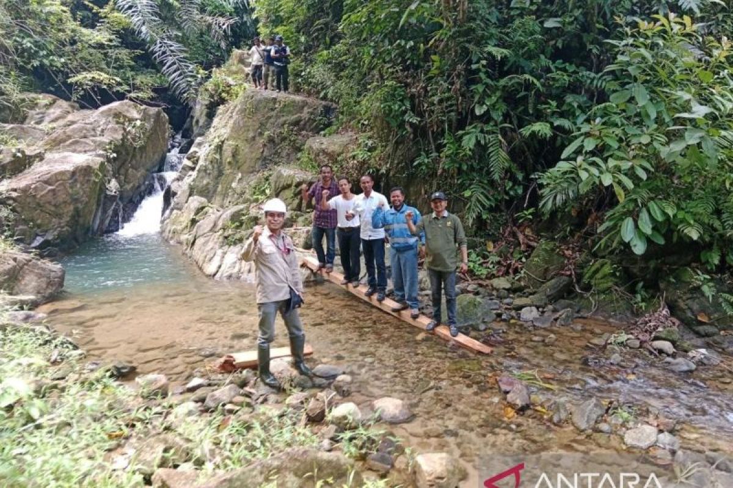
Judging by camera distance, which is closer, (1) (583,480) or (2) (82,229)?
(1) (583,480)

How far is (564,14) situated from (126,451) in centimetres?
842

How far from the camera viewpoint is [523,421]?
13.3 feet

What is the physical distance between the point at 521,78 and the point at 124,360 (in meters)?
7.21

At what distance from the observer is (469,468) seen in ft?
11.4

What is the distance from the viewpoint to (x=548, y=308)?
655cm

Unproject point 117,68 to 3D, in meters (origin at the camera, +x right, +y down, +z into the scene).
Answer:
(-10.92, -7.73, 19.09)

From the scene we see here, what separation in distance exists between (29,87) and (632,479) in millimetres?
22120

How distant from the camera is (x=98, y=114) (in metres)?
15.1

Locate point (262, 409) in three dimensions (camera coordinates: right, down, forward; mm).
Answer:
(-967, 1533, 4039)

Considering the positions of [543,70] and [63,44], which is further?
[63,44]

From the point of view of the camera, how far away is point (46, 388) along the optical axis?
161 inches

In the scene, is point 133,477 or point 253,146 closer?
point 133,477

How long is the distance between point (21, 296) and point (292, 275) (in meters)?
5.54

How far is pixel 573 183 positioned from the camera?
6.21 m

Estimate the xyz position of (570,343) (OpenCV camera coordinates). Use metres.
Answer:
(2.65, 1.29, 5.67)

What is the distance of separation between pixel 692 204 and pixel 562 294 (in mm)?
2090

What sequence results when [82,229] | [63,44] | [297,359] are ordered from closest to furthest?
[297,359] → [82,229] → [63,44]

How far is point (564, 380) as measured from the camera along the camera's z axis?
4.73 meters

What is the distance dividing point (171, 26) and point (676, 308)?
22116mm

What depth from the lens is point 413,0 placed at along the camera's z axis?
761 centimetres

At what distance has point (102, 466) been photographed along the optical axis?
9.86 feet

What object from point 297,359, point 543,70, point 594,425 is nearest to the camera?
point 594,425
